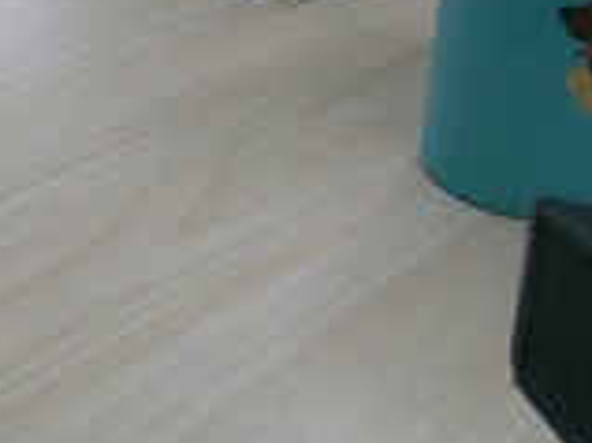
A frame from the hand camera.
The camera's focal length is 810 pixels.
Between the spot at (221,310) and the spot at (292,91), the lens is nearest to the spot at (221,310).
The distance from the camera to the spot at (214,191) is 26.0 centimetres.
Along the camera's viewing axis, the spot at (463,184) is 27.3 centimetres out.
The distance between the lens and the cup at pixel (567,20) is 23.0 centimetres.
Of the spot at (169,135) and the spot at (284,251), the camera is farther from the spot at (169,135).
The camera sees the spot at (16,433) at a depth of 17.3 centimetres.
